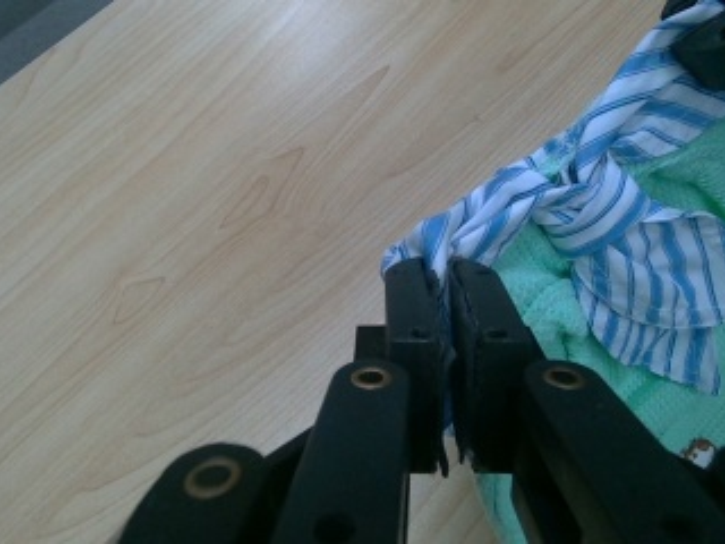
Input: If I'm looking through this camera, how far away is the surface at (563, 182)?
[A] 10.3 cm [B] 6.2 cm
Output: [A]
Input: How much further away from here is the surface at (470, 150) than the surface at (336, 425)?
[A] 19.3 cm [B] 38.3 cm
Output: [A]
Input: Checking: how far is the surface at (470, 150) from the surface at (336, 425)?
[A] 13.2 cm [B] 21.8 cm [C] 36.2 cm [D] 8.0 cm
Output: [B]
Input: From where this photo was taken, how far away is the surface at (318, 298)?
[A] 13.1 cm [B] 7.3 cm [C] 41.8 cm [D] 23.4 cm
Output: [D]
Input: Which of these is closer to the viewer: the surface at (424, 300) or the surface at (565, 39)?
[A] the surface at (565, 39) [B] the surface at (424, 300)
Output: [B]
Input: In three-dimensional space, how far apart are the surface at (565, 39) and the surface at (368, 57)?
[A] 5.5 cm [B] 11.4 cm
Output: [B]
